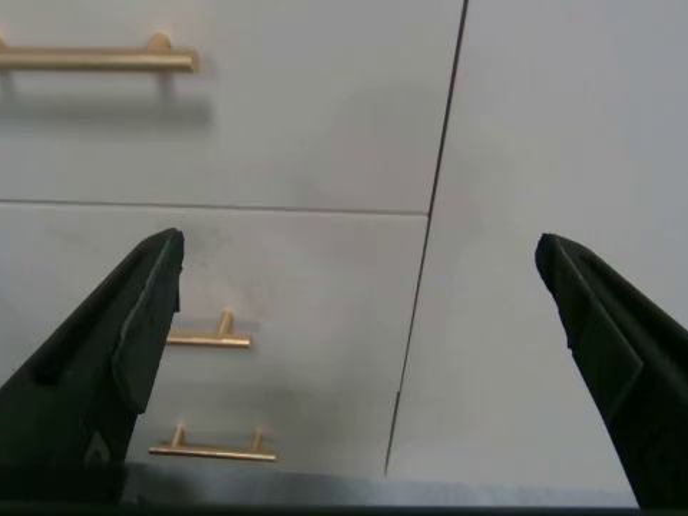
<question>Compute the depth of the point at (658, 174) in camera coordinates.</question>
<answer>13.5 in</answer>
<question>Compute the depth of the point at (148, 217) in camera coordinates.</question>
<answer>13.9 in</answer>
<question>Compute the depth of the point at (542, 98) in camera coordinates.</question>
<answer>11.7 in</answer>
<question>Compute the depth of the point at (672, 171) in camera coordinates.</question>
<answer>13.4 in</answer>
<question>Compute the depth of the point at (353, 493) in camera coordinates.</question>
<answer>28.2 in</answer>
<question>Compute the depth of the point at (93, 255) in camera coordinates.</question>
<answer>14.9 in</answer>
